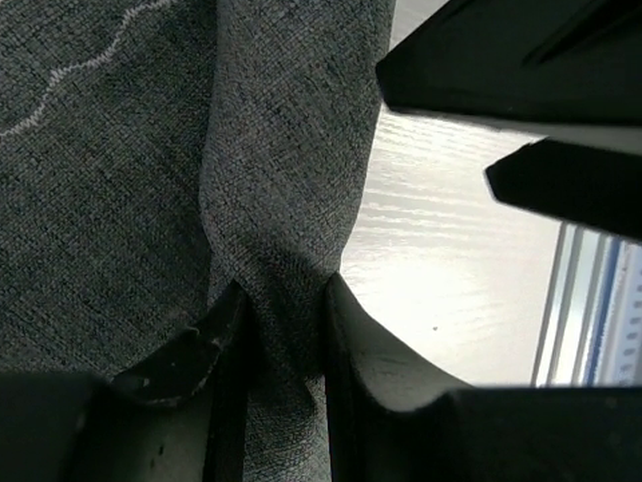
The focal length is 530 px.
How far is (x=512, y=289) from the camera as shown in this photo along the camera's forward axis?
0.265 m

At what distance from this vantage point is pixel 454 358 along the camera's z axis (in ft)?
0.801

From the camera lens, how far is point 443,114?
105 millimetres

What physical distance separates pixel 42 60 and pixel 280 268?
0.242 ft

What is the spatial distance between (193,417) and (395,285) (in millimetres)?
151

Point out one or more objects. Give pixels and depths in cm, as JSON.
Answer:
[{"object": "napkin roll", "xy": [297, 134], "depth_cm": 12.5}]

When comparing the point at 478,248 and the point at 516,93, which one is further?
the point at 478,248

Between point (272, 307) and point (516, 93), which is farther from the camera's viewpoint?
point (272, 307)

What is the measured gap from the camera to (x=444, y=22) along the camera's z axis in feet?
0.348

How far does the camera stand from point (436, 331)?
0.232 meters

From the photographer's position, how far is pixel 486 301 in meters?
0.252

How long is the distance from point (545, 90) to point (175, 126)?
0.295ft

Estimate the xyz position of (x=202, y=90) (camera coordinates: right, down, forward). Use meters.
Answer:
(-0.032, -0.041, 0.139)

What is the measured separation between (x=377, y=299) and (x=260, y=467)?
0.274 ft

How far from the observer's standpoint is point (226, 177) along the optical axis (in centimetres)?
12.7

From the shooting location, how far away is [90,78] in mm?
121

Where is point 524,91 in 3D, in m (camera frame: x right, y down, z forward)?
(0.035, -0.025, 0.090)

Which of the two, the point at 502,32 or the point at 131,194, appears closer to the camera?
the point at 502,32
